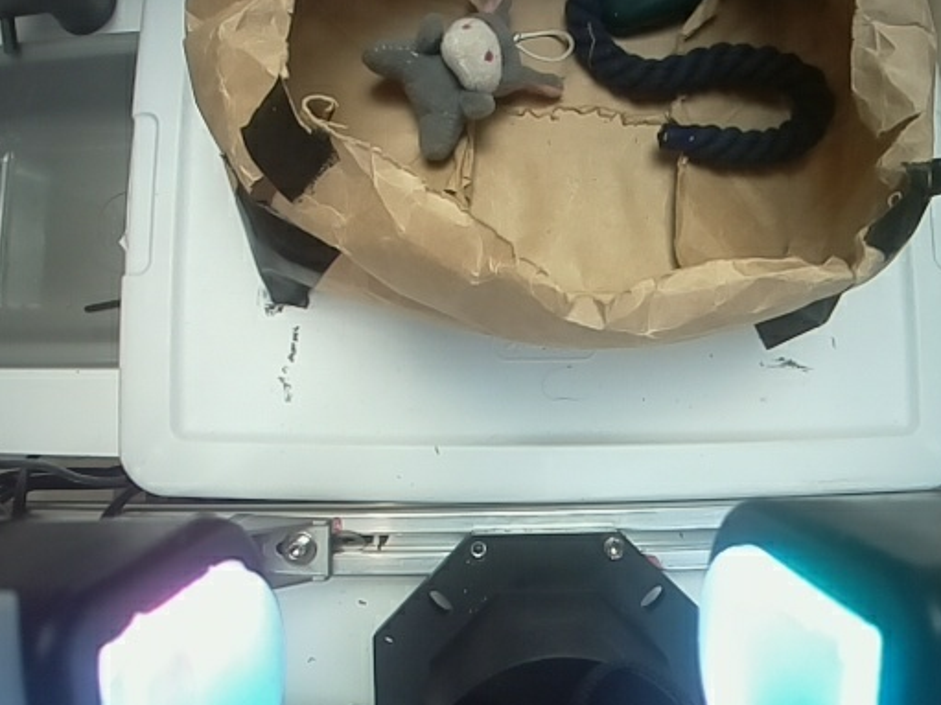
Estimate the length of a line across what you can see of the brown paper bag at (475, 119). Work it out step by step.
Real size ~ 23.2 cm
Opposite edges: (207, 119), (930, 119)
Size in the image = 930 - 207 = 723 px
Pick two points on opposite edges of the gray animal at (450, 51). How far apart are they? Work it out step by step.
Real size ~ 5.1 cm
Opposite edges: (431, 15), (487, 117)
Size in the image = sqrt((487 - 431)**2 + (117 - 15)**2) = 116 px
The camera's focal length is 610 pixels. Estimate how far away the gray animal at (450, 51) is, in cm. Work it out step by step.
Depth = focal length * real size / size in the image = 610 * 5.1 / 116 = 26.8 cm
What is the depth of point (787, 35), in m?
0.28
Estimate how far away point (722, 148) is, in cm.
27.6
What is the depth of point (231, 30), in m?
0.18
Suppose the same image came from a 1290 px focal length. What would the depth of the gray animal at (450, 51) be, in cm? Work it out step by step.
Depth = focal length * real size / size in the image = 1290 * 5.1 / 116 = 56.7 cm
